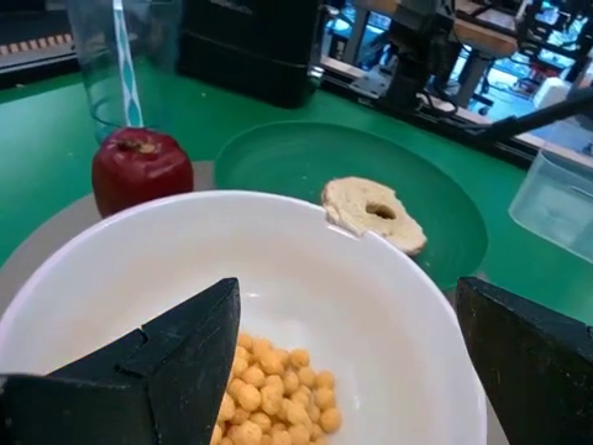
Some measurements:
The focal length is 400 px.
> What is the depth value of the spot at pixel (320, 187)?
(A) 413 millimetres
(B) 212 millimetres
A
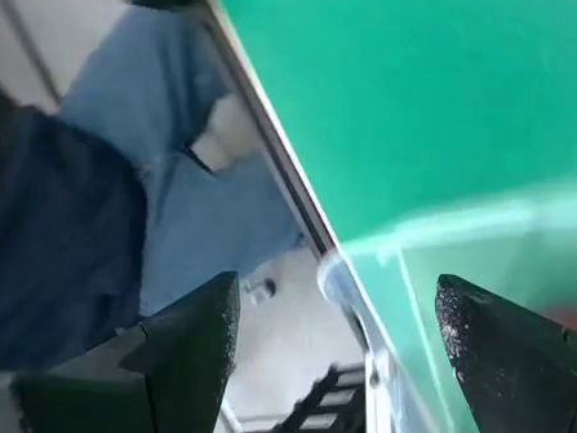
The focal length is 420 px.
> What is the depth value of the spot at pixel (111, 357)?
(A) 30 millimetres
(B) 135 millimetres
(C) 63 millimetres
C
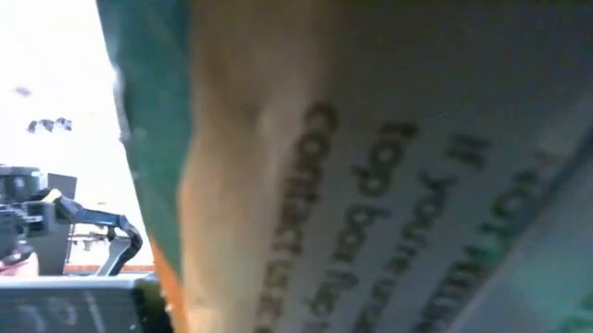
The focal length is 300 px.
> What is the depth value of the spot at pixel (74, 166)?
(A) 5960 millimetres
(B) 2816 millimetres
B
